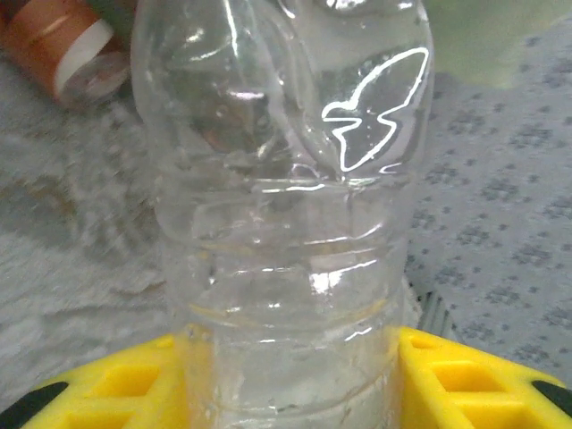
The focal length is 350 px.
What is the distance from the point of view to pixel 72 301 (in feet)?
0.701

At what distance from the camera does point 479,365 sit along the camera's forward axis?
68 mm

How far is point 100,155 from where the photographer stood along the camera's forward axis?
10.19 inches

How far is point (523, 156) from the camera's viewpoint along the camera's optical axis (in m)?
0.499

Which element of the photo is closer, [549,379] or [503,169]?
[549,379]

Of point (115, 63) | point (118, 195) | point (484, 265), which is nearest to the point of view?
point (115, 63)

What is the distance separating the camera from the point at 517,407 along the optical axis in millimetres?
57

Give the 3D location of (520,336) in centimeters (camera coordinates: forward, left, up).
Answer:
(59.0, -39.2, -20.7)

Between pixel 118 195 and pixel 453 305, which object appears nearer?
pixel 118 195

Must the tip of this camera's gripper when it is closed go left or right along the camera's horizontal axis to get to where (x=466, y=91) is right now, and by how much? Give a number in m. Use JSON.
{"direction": "right", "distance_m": 0.254}

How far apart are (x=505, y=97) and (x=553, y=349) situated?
41.5cm

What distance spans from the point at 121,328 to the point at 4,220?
0.309 ft

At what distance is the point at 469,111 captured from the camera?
1.685 feet

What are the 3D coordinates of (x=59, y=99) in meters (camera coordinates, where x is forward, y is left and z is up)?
(0.221, 0.147, 0.073)

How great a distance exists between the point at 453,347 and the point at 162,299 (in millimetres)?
225

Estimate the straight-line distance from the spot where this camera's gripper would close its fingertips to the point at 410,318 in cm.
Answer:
48.8

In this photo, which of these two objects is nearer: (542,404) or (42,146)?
(542,404)

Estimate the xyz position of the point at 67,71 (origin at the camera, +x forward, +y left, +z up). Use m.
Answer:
(0.207, 0.133, 0.086)

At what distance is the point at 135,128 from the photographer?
11.38 inches

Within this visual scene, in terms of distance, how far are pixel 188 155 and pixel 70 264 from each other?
6.17 inches

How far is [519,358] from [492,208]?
279 mm

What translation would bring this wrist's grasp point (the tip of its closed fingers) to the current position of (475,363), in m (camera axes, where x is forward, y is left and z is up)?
(-0.024, -0.036, 0.006)

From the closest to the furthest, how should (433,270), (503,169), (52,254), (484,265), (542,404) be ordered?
(542,404) → (52,254) → (503,169) → (484,265) → (433,270)

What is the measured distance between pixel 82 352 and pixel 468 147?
0.544 meters

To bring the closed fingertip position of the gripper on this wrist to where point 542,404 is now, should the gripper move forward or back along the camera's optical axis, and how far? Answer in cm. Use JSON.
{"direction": "back", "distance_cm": 3.8}

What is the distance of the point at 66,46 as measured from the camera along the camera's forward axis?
205mm

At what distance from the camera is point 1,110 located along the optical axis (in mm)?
221
